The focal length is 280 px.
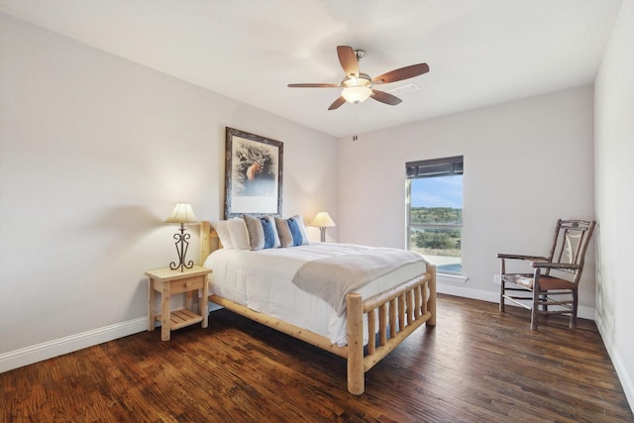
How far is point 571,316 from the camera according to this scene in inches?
112

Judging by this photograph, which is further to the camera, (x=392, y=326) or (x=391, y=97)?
(x=391, y=97)

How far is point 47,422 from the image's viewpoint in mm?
1586

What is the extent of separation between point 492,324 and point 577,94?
2.78 meters

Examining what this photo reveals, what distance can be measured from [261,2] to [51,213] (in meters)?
2.33

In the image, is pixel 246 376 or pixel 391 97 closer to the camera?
pixel 246 376

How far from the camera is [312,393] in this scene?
1.84 meters

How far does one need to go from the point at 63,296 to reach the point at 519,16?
4205 mm

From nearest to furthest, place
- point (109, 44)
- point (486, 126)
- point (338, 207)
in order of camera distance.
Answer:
point (109, 44)
point (486, 126)
point (338, 207)

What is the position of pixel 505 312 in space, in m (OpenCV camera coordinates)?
(2.23, 1.19, 3.32)

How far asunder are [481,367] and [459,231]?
231 centimetres

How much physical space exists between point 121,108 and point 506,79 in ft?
12.9

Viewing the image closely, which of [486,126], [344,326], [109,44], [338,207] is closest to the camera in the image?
[344,326]

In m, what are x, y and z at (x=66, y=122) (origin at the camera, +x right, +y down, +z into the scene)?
(-2.11, -0.75, 2.37)

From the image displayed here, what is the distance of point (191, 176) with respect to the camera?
3195 mm

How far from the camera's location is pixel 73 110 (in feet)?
7.89

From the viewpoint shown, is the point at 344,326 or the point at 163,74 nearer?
the point at 344,326

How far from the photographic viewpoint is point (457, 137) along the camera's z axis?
13.3ft

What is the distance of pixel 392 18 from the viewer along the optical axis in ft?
6.82

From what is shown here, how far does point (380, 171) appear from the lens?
482cm

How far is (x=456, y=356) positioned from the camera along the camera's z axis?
7.61ft

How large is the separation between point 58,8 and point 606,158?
456 centimetres

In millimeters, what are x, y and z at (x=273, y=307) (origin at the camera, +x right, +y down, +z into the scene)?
(-366, 815, 2387)
